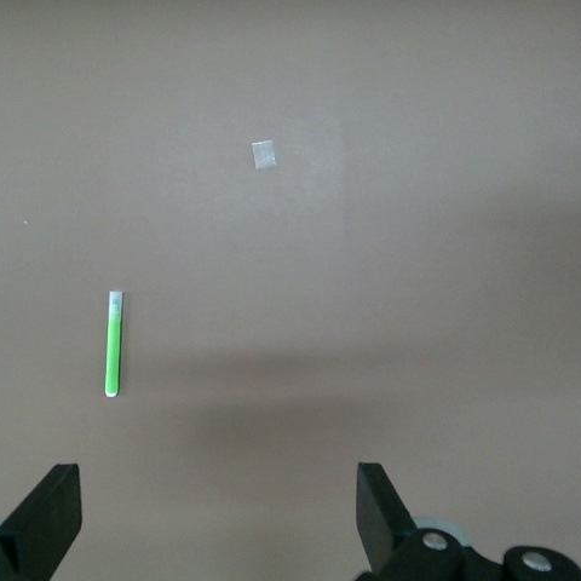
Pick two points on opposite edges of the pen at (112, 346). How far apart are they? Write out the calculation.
True size ≈ 13.3 cm
Endpoints: (112, 396), (114, 291)
Size in the image = √((114 - 112)² + (396 - 291)²) = 105 px
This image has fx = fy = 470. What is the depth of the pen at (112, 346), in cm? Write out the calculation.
Depth = focal length × true size / size in the image = 470 × 13.3 / 105 = 59.5 cm
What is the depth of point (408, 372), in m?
0.567
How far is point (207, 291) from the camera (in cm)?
57.2
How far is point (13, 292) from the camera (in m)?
0.588
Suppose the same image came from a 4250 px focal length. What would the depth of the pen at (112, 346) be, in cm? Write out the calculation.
Depth = focal length × true size / size in the image = 4250 × 13.3 / 105 = 538.3 cm
